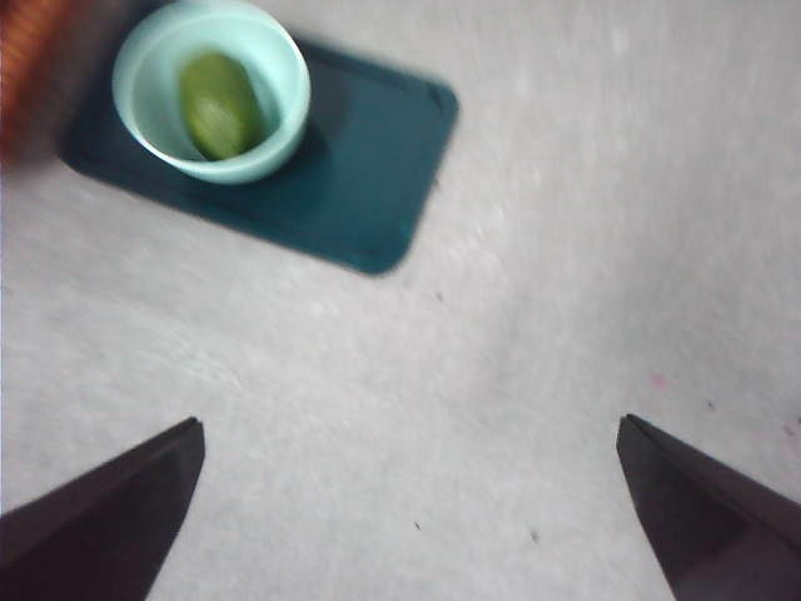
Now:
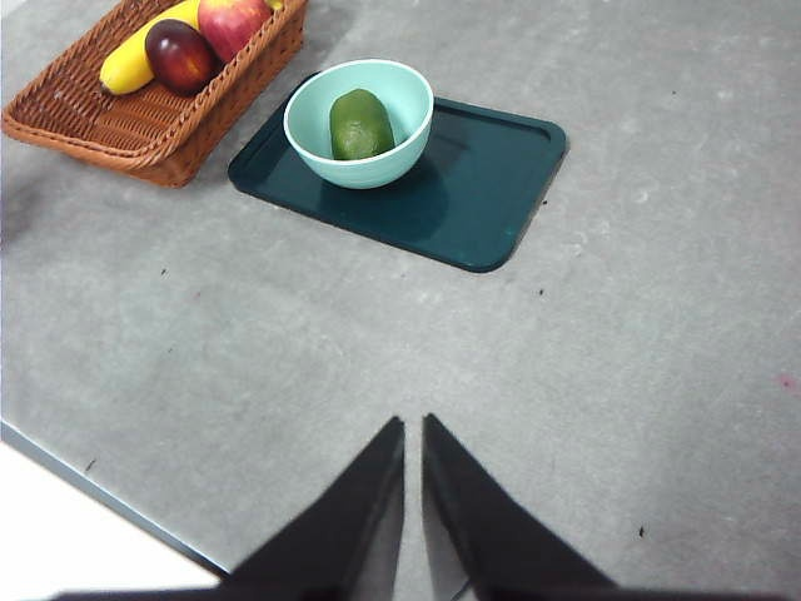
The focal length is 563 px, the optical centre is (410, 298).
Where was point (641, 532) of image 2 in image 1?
[534, 537]
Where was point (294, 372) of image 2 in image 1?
[189, 409]
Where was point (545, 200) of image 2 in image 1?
[439, 184]
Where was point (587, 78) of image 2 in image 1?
[480, 15]
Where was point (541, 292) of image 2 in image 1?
[439, 297]
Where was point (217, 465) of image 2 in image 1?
hidden
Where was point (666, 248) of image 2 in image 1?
[558, 240]
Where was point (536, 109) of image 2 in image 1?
[425, 59]
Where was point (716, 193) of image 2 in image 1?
[607, 173]
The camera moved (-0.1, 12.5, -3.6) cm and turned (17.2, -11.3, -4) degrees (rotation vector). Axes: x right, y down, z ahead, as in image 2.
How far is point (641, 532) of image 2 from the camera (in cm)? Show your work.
In image 1: (534, 537)
Lens distortion: small
Without the rotation = (534, 537) rotated by (-17.2, 11.3, 4) degrees = (671, 820)
Parallax in y = 820 - 532 = 288 px
Pixels from centre = 820 - 298 = 522 px
Depth = (focal length · move down - pixels from centre · move ahead) / parallax = (563 · 12.5 - 522 · (-3.6)) / 288 = (7037.5 - (-1879.2)) / 288 = 8916.7 / 288 = 31.0 cm
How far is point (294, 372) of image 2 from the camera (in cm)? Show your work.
In image 1: (189, 409)
Lens distortion: small
Without the rotation = (189, 409) rotated by (-17.2, 11.3, 4) degrees = (280, 576)
Parallax in y = 576 - 372 = 204 px
Pixels from centre = 576 - 298 = 278 px
Depth = (focal length · move down - pixels from centre · move ahead) / parallax = (563 · 12.5 - 278 · (-3.6)) / 204 = (7037.5 - (-1000.8)) / 204 = 8038.3 / 204 = 39.4 cm
